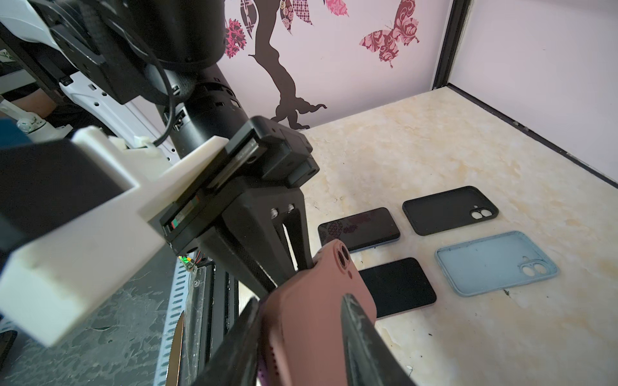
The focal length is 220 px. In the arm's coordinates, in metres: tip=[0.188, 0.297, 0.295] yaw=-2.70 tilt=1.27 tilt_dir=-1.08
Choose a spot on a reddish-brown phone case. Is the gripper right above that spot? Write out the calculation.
Reddish-brown phone case: at (318, 307)
Spot straight below the gripper: (330, 381)
Gap right in the image ~ 0.007 m, ignoring height (the point only appears left of the landing spot because of the viewpoint)
Gap up in the image ~ 0.006 m
Image right, in the arm's axes = (cos(yaw), sin(yaw)) = (cos(-2.70), sin(-2.70)) = (-0.904, -0.427)
Image up, in the arm's axes = (-sin(yaw), cos(yaw)) = (0.427, -0.904)
Move = gap right * image right + gap up * image up = 0.007 * (-0.904, -0.427) + 0.006 * (0.427, -0.904) = (-0.004, -0.008) m
New position = tip + move = (0.188, 0.297) + (-0.004, -0.008) = (0.184, 0.289) m
Distance to move = sqrt((-0.004)**2 + (-0.008)**2) = 0.009 m
Lined up (within 0.02 m)? 0.009 < 0.02, so yes
